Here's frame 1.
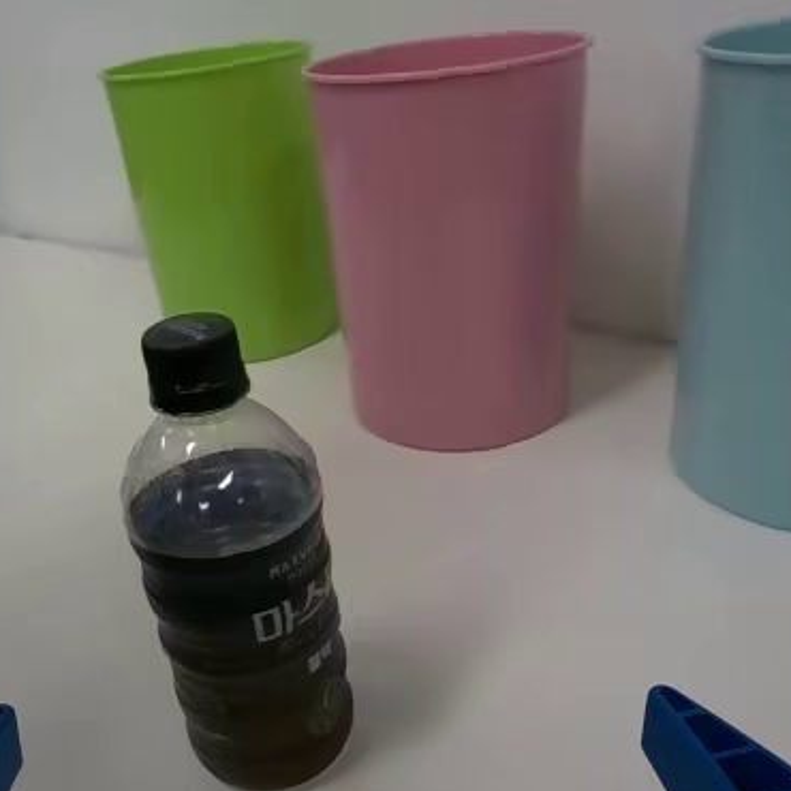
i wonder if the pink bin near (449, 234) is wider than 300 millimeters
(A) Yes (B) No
B

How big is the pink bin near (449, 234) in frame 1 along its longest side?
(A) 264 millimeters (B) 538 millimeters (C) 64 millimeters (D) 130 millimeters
A

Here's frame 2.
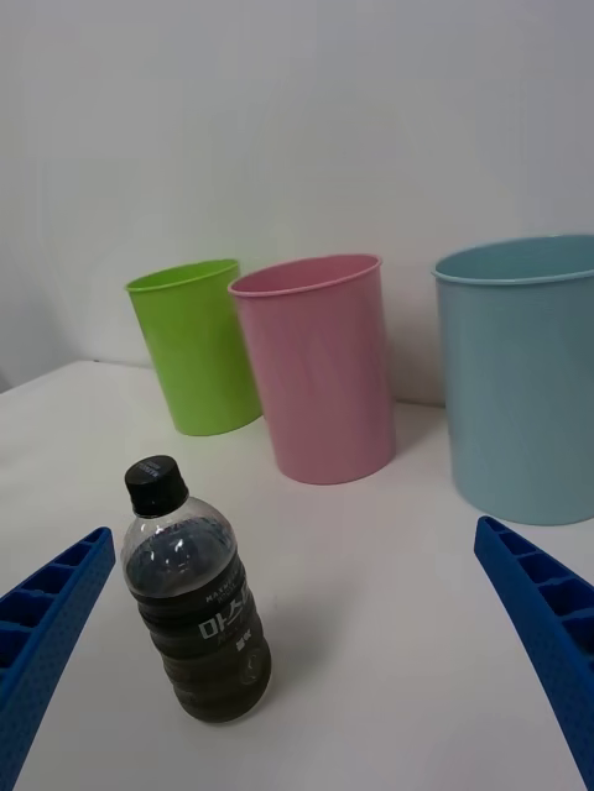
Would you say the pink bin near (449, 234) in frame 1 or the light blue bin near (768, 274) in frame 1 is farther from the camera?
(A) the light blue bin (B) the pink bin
B

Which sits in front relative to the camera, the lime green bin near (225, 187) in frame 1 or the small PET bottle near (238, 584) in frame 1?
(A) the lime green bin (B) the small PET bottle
B

